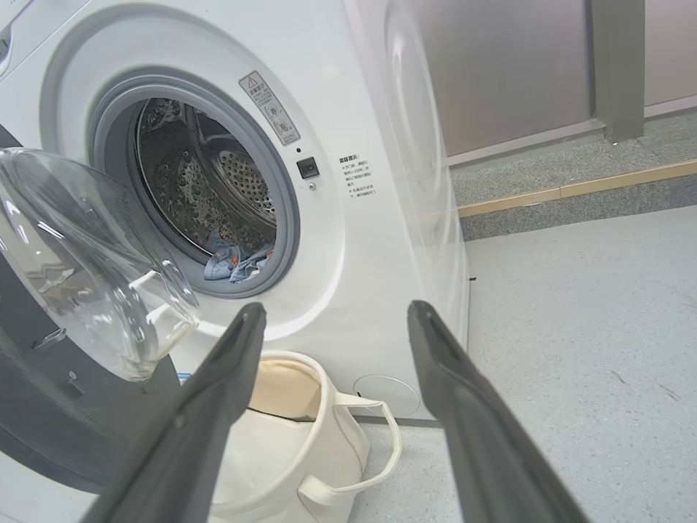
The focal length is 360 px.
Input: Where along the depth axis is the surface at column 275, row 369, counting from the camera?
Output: 605 mm
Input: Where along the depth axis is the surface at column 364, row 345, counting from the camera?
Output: 539 mm
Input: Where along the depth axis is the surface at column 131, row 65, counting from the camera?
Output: 415 mm
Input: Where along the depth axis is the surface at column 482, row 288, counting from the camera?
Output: 896 mm
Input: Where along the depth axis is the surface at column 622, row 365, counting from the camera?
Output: 618 mm
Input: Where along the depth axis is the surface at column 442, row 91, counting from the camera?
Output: 1175 mm
